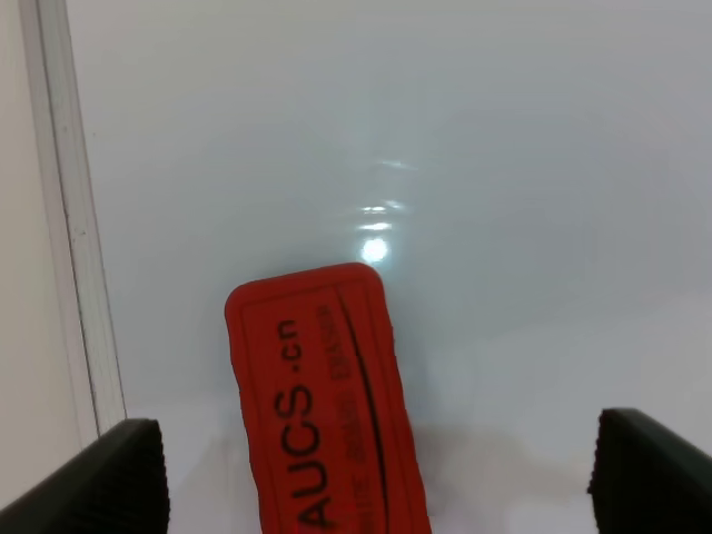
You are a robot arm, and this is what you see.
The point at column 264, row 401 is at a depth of 22.7 cm.
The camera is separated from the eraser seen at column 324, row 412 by 22.6 cm.
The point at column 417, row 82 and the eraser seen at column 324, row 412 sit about 12.4 cm from each other.
